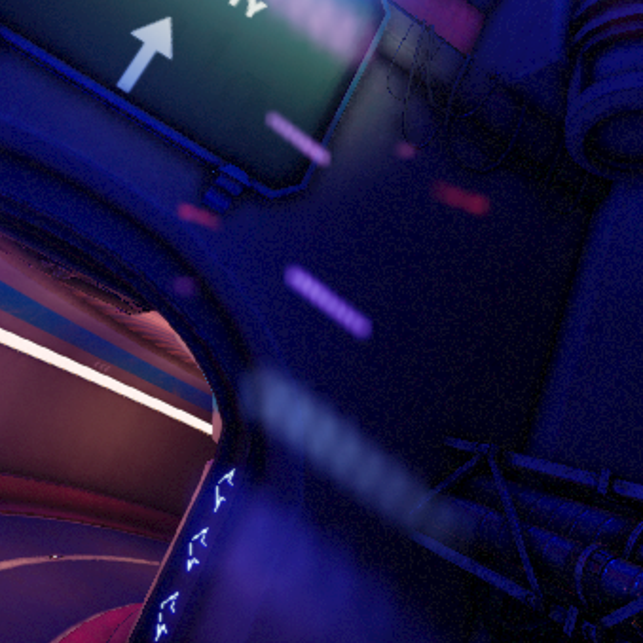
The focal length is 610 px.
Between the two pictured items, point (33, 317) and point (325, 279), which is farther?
point (33, 317)

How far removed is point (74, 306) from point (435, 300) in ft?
79.4

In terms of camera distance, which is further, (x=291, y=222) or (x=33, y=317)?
(x=33, y=317)

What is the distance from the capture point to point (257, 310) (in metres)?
12.0

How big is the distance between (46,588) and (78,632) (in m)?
3.88

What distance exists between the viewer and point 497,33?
1581 cm

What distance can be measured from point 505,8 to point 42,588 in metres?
29.0

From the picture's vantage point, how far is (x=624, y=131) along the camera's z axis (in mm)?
11964

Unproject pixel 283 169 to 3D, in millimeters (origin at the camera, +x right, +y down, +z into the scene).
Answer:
(-744, -3019, 11507)

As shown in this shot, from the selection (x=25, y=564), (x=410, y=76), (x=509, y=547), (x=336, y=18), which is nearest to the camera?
(x=509, y=547)

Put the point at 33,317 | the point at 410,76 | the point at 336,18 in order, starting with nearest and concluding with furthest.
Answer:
the point at 336,18, the point at 410,76, the point at 33,317

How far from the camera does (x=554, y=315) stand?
15.1 m

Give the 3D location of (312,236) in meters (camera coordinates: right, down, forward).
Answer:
(-0.20, -1.84, 12.44)

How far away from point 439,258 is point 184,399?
37.8 metres

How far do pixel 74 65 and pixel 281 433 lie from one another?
27.2 feet

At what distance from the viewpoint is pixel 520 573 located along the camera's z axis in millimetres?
13307

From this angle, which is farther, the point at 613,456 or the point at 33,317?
the point at 33,317

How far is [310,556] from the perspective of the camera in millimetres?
12359

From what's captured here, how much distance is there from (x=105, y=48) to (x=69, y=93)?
1095 millimetres

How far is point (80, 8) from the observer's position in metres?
9.92

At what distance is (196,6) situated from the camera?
35.3ft

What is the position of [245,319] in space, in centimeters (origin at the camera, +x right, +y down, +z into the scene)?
(-160, -15, 1293)

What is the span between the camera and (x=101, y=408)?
141 feet
